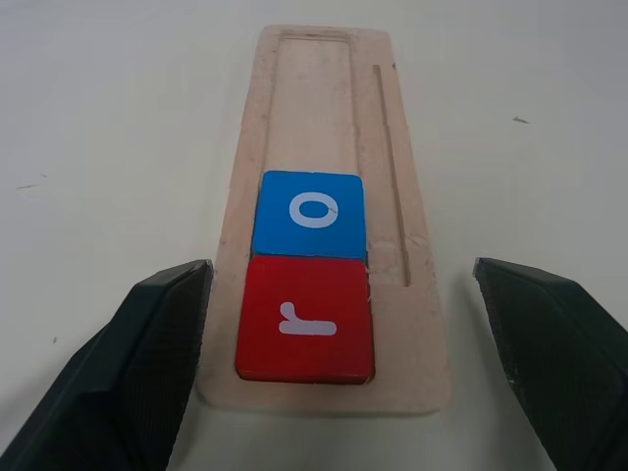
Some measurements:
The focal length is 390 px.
Teleop here, how wide is the tray at (314, 129) so I can set the jaws? Report lengths in centimeters. A rough figure will do. Answer in JSON.
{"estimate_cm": 6}
